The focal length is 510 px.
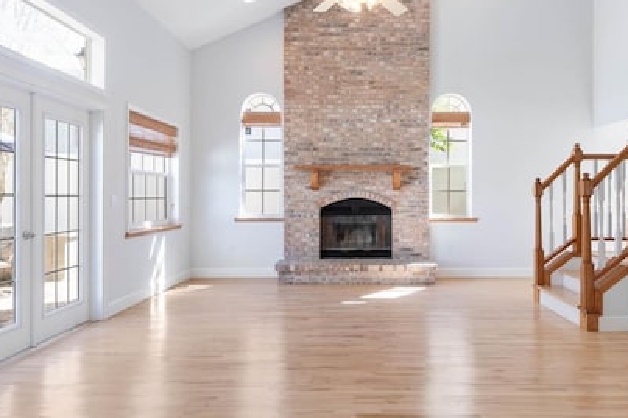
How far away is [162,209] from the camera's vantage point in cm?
695

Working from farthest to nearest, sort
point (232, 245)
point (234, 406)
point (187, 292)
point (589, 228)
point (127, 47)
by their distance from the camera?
point (232, 245) → point (187, 292) → point (127, 47) → point (589, 228) → point (234, 406)

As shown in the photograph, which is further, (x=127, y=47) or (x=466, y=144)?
(x=466, y=144)

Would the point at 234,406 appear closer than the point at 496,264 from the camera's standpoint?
Yes

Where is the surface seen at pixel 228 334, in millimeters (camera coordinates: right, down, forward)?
(-725, 1074, 4496)

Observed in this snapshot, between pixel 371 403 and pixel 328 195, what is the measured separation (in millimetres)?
4787

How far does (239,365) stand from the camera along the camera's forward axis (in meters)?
3.65

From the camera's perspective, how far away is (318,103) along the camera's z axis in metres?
7.47

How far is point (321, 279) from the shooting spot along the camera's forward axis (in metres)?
7.01

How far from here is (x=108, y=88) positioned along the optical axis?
203 inches

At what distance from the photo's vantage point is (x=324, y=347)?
159 inches

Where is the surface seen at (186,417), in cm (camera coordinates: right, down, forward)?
(-67, 111, 282)

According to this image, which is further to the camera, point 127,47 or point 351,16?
point 351,16

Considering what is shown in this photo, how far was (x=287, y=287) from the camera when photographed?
22.3 feet

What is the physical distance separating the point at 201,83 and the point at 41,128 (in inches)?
143

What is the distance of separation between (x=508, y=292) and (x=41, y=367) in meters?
4.91

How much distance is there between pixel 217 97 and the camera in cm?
764

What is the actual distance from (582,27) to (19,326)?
7755mm

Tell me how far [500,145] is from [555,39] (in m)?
1.76

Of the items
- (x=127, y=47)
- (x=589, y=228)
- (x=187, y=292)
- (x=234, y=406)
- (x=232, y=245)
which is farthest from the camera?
(x=232, y=245)

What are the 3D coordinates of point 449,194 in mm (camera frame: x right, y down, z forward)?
(2082, -230, 7649)

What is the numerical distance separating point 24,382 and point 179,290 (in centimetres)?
324

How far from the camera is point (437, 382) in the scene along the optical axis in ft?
10.5
